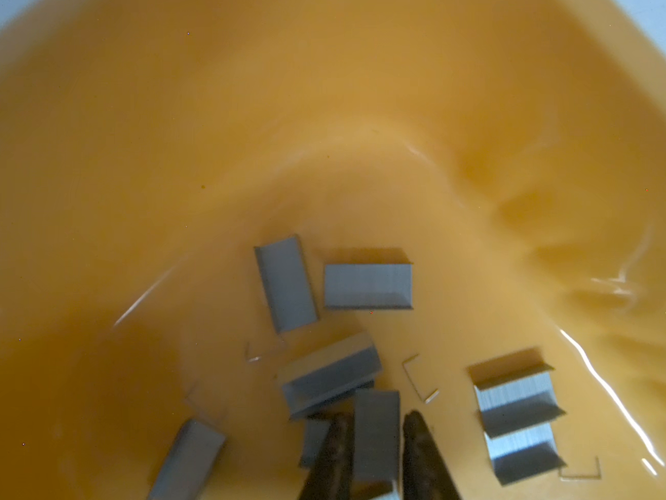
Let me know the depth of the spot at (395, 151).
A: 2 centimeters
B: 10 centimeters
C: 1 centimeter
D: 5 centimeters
B: 10 centimeters

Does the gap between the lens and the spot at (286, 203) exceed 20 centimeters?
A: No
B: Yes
A: No

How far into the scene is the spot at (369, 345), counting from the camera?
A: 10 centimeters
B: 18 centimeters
A: 10 centimeters

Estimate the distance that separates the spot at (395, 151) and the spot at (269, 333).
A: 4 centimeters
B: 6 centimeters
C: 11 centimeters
B: 6 centimeters

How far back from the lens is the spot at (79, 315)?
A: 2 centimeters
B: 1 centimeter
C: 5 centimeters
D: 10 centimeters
D: 10 centimeters

